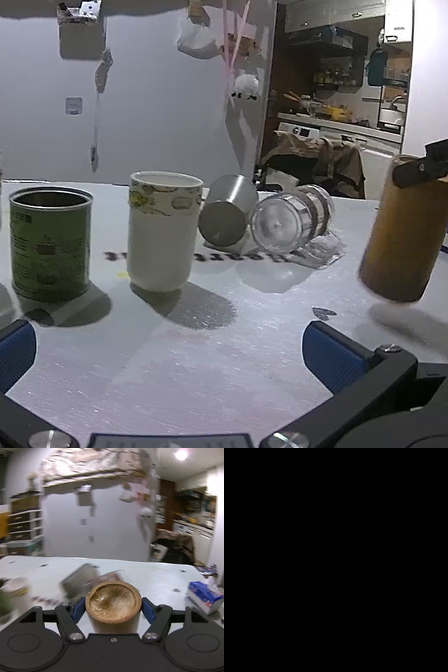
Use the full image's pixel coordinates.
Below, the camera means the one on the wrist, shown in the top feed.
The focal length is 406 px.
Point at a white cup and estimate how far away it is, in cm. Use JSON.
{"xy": [163, 230], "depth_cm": 34.0}
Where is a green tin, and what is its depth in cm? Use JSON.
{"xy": [50, 243], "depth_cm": 31.6}
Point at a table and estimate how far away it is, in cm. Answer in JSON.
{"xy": [170, 376], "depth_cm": 25.6}
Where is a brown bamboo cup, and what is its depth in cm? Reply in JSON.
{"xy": [409, 235], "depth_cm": 29.7}
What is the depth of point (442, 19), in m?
1.51
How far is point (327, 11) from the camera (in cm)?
263.1
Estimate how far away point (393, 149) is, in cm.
203.1
